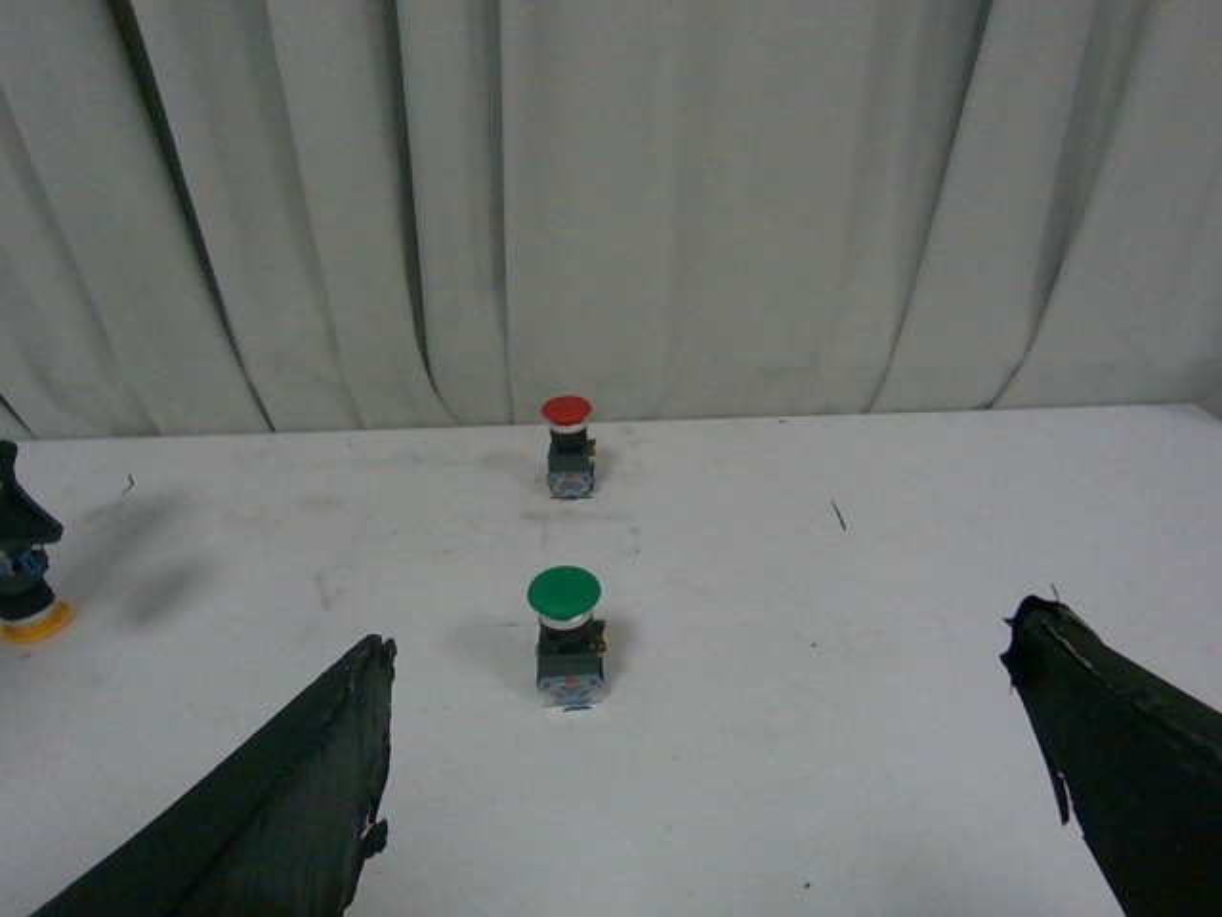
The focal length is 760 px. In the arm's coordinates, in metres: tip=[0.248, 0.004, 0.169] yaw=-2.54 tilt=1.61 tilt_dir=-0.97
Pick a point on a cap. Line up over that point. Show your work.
Cap: pixel (566, 593)
Where the gripper would land: below the picture
Gap right in the picture ~ -0.037 m
Gap up in the picture ~ 0.235 m
Picture right, in the arm's axes = (cos(yaw), sin(yaw)) = (cos(-2.54), sin(-2.54)) = (-0.824, -0.566)
Picture up, in the arm's axes = (-sin(yaw), cos(yaw)) = (0.566, -0.824)
Move = gap right * picture right + gap up * picture up = -0.037 * (-0.824, -0.566) + 0.235 * (0.566, -0.824) = (0.163, -0.173) m
Goal = tip + move = (0.248, 0.004) + (0.163, -0.173) = (0.411, -0.169) m
Length of the move = sqrt(0.163**2 + (-0.173)**2) = 0.238 m
Already lined up (within 0.02 m)? 0.238 >= 0.02, so no
